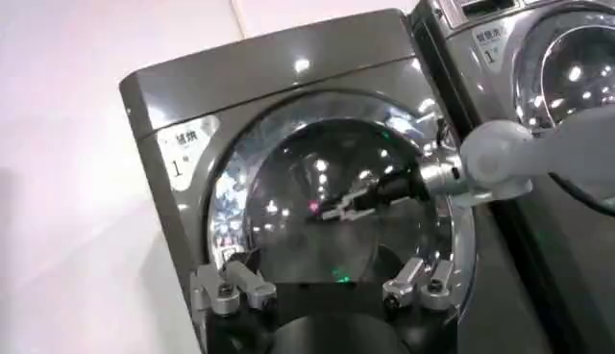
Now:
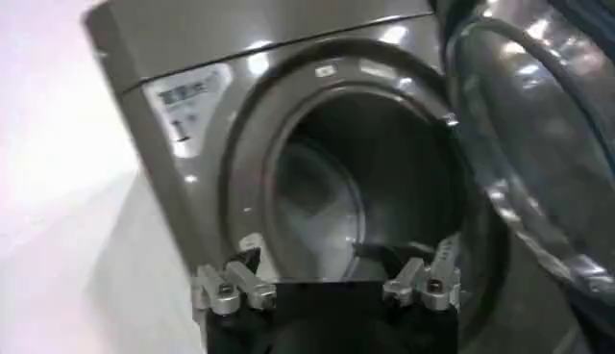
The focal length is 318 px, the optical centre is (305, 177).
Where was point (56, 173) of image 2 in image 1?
[121, 183]
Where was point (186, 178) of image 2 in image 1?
[179, 206]
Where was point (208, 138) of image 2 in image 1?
[195, 174]
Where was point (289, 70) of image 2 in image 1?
[266, 118]
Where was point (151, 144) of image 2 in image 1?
[156, 179]
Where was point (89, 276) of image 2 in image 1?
[140, 268]
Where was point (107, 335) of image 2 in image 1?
[150, 318]
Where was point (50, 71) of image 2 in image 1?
hidden
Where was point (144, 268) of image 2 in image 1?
hidden
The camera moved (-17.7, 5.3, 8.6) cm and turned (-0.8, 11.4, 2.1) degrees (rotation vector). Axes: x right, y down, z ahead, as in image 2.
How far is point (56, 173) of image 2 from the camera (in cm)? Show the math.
Match in image 1: (121, 183)
Lens distortion: small
Without the rotation = (121, 183) rotated by (0.8, -11.4, -2.1) degrees = (25, 188)
Parallax in x = 25 - 56 = -31 px
Pixels from centre = 25 - 305 = -280 px
Depth = (focal length × move right - pixels from centre × move ahead) / parallax = (318 × (-17.7) - (-280) × 8.6) / (-31) = (-5628.6 - (-2408)) / (-31) = -3220.6 / (-31) = 103.9 cm
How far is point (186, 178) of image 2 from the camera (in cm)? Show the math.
Match in image 1: (179, 206)
Lens distortion: small
Without the rotation = (179, 206) rotated by (0.8, -11.4, -2.1) degrees = (100, 211)
Parallax in x = 100 - 186 = -86 px
Pixels from centre = 100 - 305 = -205 px
Depth = (focal length × move right - pixels from centre × move ahead) / parallax = (318 × (-17.7) - (-205) × 8.6) / (-86) = (-5628.6 - (-1763)) / (-86) = -3865.6 / (-86) = 44.9 cm
